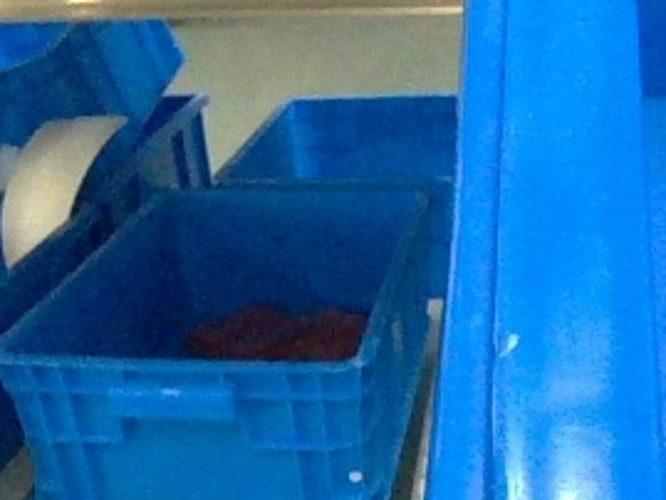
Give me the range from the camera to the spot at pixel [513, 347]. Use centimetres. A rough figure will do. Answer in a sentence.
The spot at pixel [513, 347] sits about 9 cm away.

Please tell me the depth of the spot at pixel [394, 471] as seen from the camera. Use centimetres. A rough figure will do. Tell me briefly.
Approximately 91 cm.

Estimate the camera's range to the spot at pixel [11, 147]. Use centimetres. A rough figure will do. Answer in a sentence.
The camera is 128 cm from the spot at pixel [11, 147].

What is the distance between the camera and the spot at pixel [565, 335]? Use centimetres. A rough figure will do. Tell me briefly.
Roughly 9 cm.

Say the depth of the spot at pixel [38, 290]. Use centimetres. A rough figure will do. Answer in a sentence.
Its depth is about 106 cm.

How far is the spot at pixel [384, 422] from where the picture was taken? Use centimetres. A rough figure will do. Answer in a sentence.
Its depth is about 87 cm.

